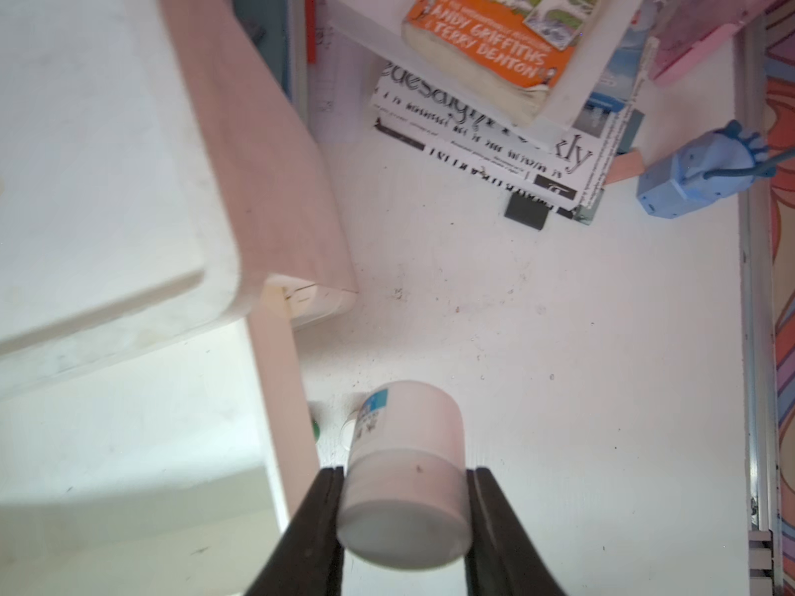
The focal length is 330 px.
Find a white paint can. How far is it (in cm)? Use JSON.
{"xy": [404, 526], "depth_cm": 7.2}
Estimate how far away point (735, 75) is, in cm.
37.6
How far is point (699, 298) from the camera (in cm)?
37.3
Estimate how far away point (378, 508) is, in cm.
7.1
